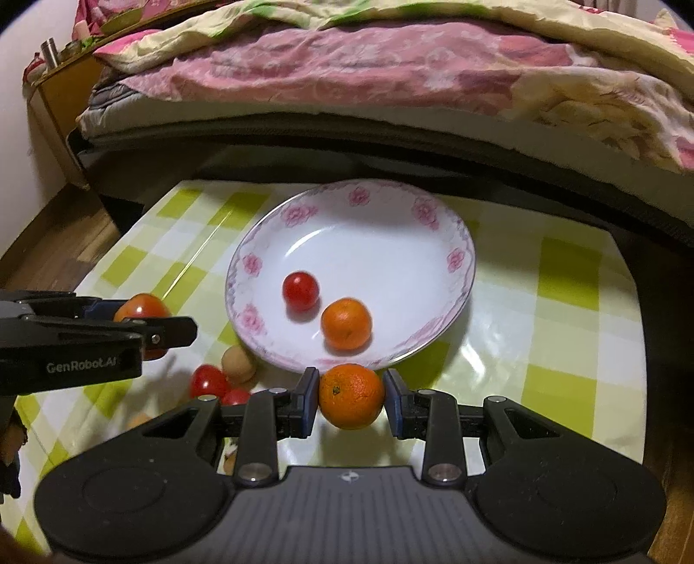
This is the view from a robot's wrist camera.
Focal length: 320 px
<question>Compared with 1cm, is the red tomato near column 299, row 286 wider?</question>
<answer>Yes.</answer>
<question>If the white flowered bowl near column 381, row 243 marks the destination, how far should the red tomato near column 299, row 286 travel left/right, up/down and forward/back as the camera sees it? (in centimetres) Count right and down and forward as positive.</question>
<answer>6.1, -3.7, 3.9</answer>
